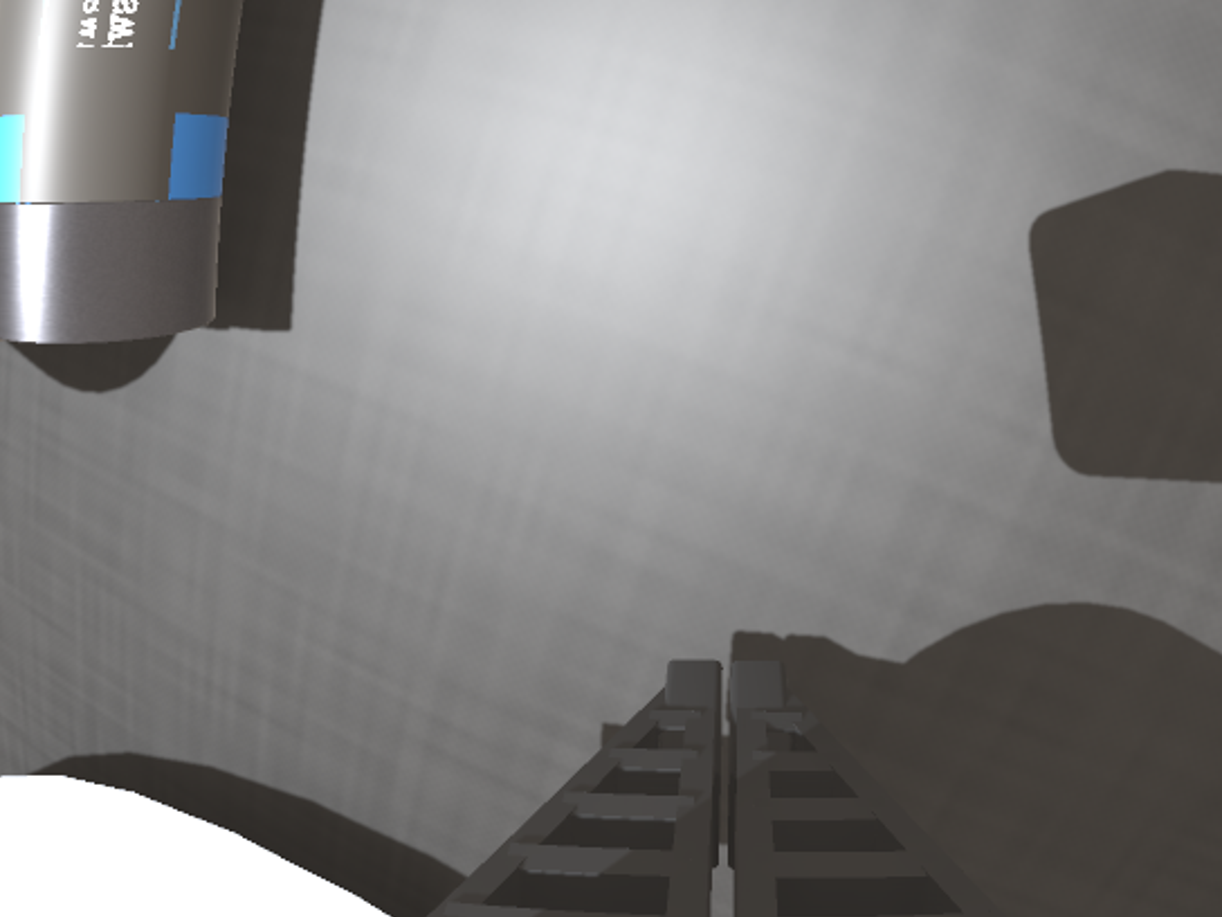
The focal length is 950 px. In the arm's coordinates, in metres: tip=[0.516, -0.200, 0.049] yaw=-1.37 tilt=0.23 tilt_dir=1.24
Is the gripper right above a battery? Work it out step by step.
Battery: at (104, 167)
Where the gripper would land: (744, 664)
Gap right in the image ≈ -0.068 m
Gap up in the image ≈ 0.064 m
Image right, in the arm's axes = (cos(yaw), sin(yaw)) = (cos(-1.37), sin(-1.37)) = (0.199, -0.980)
Image up, in the arm's axes = (-sin(yaw), cos(yaw)) = (0.980, 0.199)
Move = gap right × image right + gap up × image up = -0.068 × (0.199, -0.980) + 0.064 × (0.980, 0.199) = (0.049, 0.079) m
New position = tip + move = (0.516, -0.200) + (0.049, 0.079) = (0.565, -0.121) m
Distance to move = √(0.049² + 0.079²) = 0.093 m
Lined up (within 0.02 m)? 0.093 ≥ 0.02, so no
